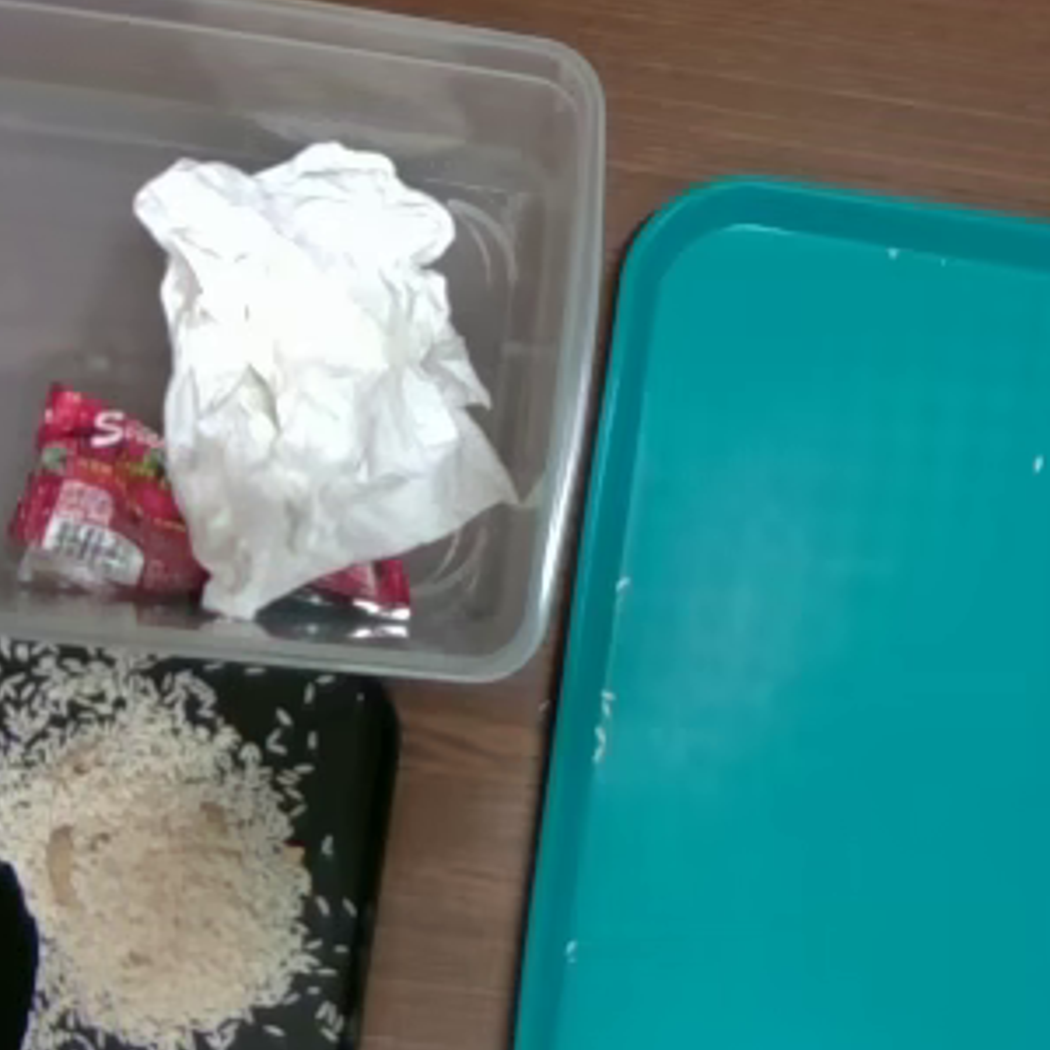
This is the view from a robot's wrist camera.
Once the image is turned upside down by a half-turn rotation, is the red wrapper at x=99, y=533 on the left or right of the white tissue?
1. right
2. left
1
If I'm facing the camera, should I look to my right or left of the white tissue to find the red wrapper?
1. right
2. left
1
